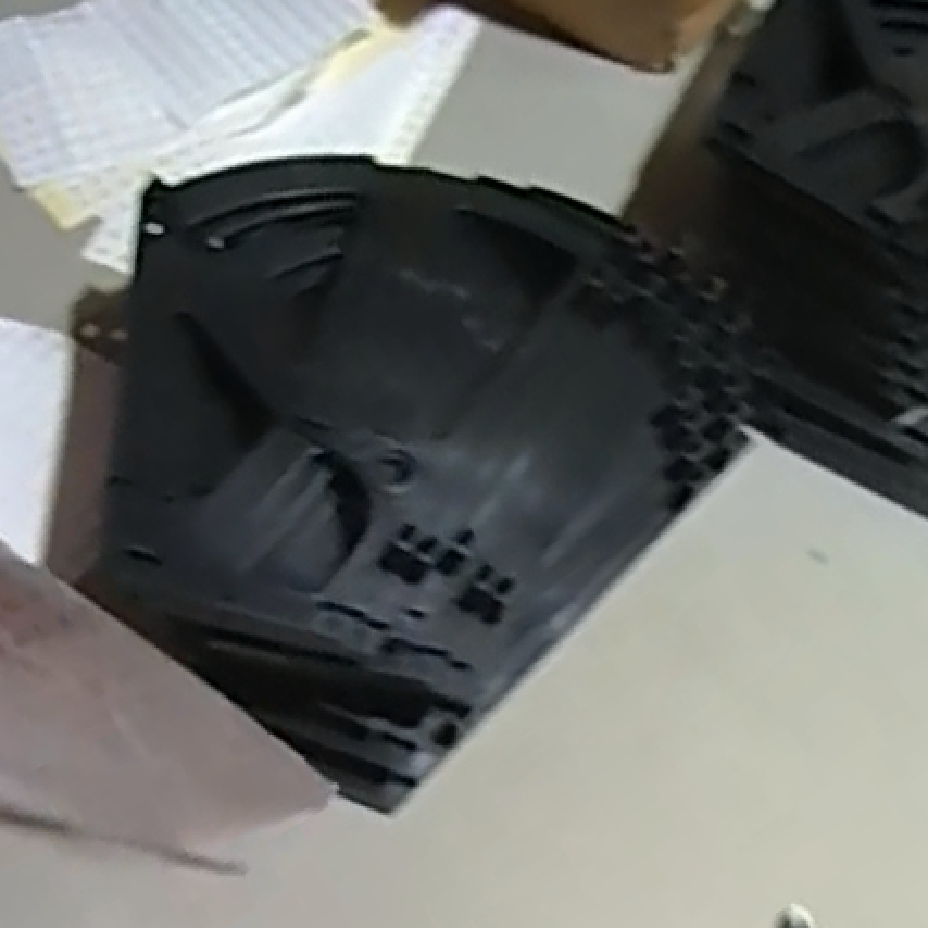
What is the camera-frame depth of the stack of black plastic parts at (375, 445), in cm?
61.9
